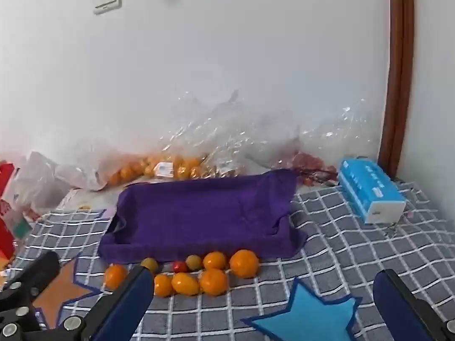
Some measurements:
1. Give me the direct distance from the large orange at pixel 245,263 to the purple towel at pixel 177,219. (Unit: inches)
7.9 inches.
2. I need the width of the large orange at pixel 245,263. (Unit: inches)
1.7 inches.
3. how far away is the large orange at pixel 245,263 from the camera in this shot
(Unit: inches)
14.7 inches.
